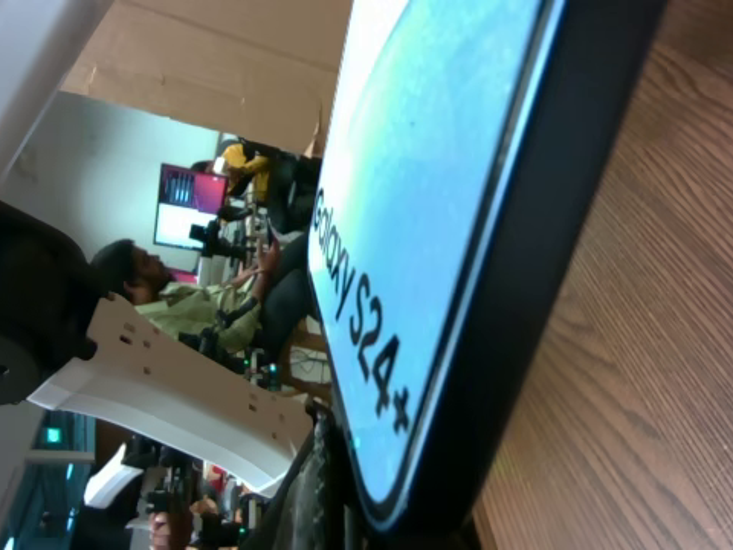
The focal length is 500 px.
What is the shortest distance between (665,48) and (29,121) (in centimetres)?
36.5

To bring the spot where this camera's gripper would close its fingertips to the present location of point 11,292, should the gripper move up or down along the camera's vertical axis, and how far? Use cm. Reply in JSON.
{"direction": "up", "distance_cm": 2.5}

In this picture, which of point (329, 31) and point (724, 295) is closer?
point (724, 295)

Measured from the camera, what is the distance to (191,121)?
2.634ft

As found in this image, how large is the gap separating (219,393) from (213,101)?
59.0 centimetres

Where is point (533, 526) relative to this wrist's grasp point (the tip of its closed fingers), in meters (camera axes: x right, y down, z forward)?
(0.121, 0.147, 0.261)

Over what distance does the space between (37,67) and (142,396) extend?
20.3cm

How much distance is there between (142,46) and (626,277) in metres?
0.748

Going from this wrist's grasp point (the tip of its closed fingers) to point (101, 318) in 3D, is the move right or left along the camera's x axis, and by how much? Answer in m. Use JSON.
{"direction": "left", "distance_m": 0.160}

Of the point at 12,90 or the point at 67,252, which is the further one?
the point at 67,252

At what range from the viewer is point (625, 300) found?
0.315 metres

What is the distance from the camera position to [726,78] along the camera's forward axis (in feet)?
0.905

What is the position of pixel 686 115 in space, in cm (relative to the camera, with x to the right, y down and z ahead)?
(19.3, -9.6, 29.5)

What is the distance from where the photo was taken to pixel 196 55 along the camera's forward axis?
0.764m

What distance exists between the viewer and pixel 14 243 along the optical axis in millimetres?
272

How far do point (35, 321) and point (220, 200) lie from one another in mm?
3129

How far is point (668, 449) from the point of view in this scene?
0.271 meters

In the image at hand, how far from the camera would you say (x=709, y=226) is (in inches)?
10.66

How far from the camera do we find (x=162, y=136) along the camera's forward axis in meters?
3.629

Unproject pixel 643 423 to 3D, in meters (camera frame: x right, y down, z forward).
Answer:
(0.162, 0.087, 0.288)

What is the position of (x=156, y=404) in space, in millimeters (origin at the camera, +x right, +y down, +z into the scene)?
(-137, 85, 325)

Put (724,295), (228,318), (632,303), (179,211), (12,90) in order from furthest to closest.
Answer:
(179,211) > (228,318) > (632,303) > (724,295) > (12,90)

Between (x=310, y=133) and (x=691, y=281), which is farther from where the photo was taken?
(x=310, y=133)

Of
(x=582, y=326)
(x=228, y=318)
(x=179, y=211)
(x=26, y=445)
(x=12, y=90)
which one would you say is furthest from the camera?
(x=26, y=445)

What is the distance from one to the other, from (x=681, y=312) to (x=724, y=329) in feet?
0.084

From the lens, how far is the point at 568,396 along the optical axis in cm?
34.6

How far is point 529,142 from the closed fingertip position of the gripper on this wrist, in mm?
72
